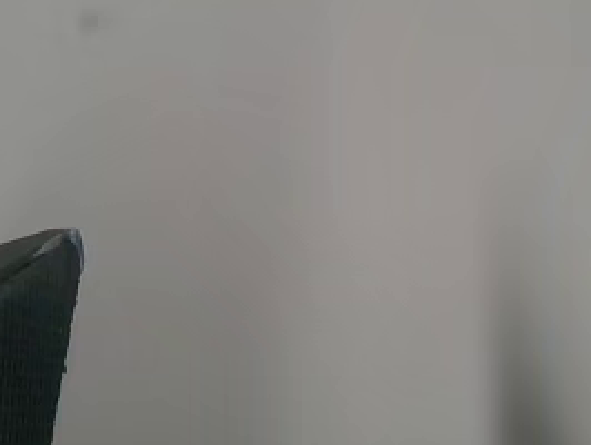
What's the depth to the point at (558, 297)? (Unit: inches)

5.9 inches.

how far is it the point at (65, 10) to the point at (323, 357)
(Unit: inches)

3.6 inches.

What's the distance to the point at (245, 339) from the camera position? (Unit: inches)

5.5 inches.

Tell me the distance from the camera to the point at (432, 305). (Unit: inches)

5.8 inches.

